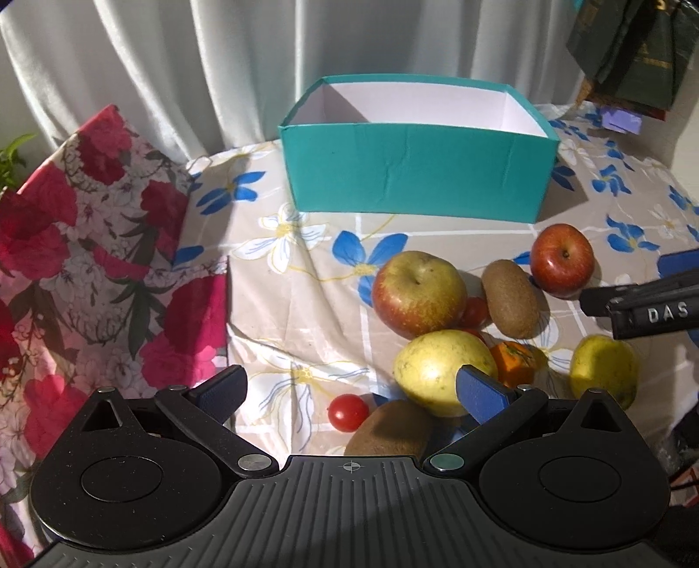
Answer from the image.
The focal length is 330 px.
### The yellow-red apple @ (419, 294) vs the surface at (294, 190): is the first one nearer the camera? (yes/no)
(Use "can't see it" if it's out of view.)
yes

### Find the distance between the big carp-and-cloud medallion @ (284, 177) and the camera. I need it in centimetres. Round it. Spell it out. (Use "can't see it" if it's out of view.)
can't see it

